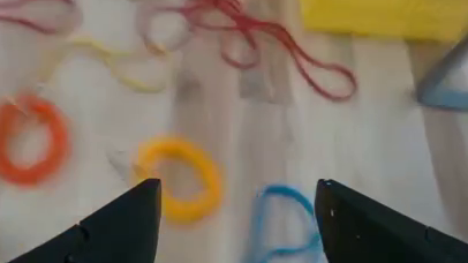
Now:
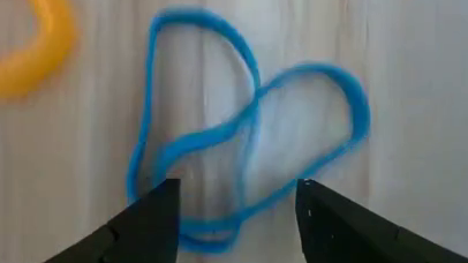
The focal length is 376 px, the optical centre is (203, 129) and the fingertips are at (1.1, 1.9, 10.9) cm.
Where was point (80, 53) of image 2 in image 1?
[224, 203]
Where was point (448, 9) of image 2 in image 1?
[418, 194]
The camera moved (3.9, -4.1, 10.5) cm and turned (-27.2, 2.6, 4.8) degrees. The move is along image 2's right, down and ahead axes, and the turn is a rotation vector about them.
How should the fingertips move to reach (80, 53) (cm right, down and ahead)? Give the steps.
In image 1: (224, 203)
Lens distortion: small
With the camera's turn undone = (224, 203) rotated by (27.2, -2.6, -4.8) degrees = (205, 20)
Parallax in x = 205 - 80 = 125 px
Pixels from centre = 205 - 203 = 2 px
Depth = (focal length × move right - pixels from centre × move ahead) / parallax = (376 × 3.9 - 2 × 10.5) / 125 = (1466.4 - 21) / 125 = 1445.4 / 125 = 11.6 cm
Right of the camera = (x - centre x) × depth / focal length = (80 - 203) × 11.6 / 376 = -3.8 cm
Down from the camera = (y - centre y) × depth / focal length = (53 - 129) × 11.6 / 376 = -2.3 cm
Offset = (right, down, depth) - fingertips = (-3.8, -2.3, 11.6) - (1.1, 1.9, 10.9) = (-4.9, -4.2, 0.7) cm
If I closed now, would that point be between the fingertips? no
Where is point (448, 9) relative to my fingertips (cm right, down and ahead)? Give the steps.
In image 1: (418, 194)
Lens distortion: small
With the camera's turn undone = (418, 194) rotated by (27.2, -2.6, -4.8) degrees = (402, -6)
Parallax in x = 402 - 448 = -46 px
Pixels from centre = 402 - 203 = 199 px
Depth = (focal length × move right - pixels from centre × move ahead) / parallax = (376 × 3.9 - 199 × 10.5) / (-46) = (1466.4 - 2089.5) / (-46) = -623.1 / (-46) = 13.5 cm
Right of the camera = (x - centre x) × depth / focal length = (448 - 203) × 13.5 / 376 = 8.8 cm
Down from the camera = (y - centre y) × depth / focal length = (9 - 129) × 13.5 / 376 = -4.3 cm
Offset = (right, down, depth) - fingertips = (8.8, -4.3, 13.5) - (1.1, 1.9, 10.9) = (7.7, -6.2, 2.6) cm
If I closed now, would that point be between the fingertips? no
